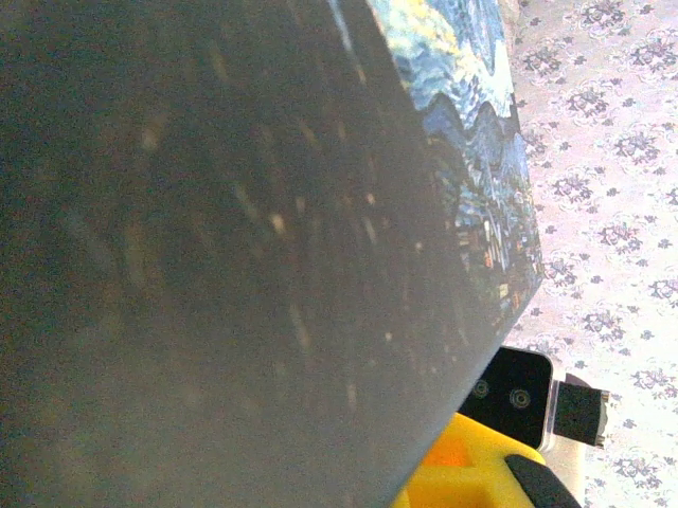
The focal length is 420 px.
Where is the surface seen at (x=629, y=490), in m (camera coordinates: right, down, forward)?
(0.350, 0.282, 0.491)

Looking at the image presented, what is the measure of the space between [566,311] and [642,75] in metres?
0.307

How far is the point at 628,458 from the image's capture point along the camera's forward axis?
49.2 centimetres

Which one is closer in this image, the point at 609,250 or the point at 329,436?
the point at 329,436

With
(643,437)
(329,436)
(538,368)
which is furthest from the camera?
(643,437)

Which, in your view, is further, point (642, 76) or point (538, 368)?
point (642, 76)

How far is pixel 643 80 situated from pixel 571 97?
0.254 feet

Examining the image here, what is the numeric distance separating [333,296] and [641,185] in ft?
1.933

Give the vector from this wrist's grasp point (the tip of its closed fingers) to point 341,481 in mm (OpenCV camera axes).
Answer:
(-1, -8, -45)

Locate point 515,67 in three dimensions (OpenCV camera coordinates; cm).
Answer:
(25.0, -26.1, 57.6)

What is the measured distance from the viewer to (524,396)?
0.154 meters

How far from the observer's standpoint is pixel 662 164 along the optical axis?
1.613 feet

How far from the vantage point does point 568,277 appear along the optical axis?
1.754ft

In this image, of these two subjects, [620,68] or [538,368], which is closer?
[538,368]

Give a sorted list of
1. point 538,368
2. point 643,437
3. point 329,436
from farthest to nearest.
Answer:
point 643,437
point 538,368
point 329,436

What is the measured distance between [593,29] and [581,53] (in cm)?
3.2

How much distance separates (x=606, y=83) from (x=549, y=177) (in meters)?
0.133

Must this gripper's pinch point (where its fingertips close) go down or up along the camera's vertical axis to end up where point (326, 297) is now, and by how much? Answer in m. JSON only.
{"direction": "up", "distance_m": 0.029}

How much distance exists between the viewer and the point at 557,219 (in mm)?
542

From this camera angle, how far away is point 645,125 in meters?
0.502

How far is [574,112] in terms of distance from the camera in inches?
21.20

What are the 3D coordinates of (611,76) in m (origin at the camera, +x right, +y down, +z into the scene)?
(0.349, -0.225, 0.521)

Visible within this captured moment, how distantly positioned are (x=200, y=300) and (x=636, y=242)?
0.594m

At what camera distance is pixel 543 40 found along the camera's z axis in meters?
0.560

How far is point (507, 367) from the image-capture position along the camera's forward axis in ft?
0.522

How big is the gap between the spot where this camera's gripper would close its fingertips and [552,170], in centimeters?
55.5

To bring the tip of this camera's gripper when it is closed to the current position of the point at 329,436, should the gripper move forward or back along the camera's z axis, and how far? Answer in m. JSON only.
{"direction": "back", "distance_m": 0.046}
